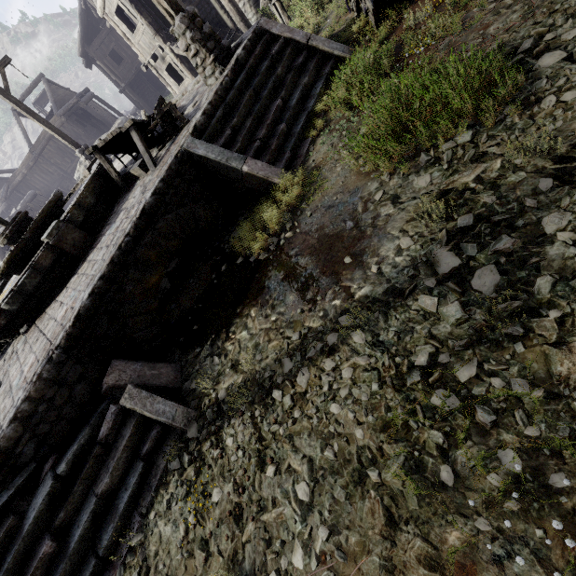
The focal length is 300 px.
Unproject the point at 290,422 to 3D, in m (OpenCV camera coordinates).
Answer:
(0.03, 1.43, 3.18)

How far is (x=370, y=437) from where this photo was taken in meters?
2.66

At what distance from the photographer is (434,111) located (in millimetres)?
3767

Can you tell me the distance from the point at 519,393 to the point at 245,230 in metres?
4.58

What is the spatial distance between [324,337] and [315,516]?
1.67 m

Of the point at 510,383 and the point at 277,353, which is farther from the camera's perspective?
the point at 277,353

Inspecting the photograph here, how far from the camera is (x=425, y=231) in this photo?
3.28 m

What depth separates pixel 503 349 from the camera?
7.71 feet

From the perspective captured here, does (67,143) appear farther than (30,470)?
Yes

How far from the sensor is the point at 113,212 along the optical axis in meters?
7.41

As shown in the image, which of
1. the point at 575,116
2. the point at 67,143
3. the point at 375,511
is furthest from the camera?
the point at 67,143

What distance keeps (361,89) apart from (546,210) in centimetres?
426

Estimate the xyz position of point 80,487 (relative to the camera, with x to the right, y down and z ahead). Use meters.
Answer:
(-2.81, 2.71, 4.06)

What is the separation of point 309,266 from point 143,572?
4.23m

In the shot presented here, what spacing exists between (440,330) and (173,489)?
376cm

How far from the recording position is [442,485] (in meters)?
2.20

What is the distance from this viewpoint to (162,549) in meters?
3.50

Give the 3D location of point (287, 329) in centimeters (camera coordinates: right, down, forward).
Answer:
(0, 54, 391)

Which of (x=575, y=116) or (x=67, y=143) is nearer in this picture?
(x=575, y=116)

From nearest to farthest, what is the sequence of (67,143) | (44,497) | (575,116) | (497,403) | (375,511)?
1. (497,403)
2. (375,511)
3. (575,116)
4. (44,497)
5. (67,143)

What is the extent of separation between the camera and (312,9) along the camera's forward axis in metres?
9.46

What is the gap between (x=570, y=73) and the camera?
3.09m

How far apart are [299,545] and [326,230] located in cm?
357
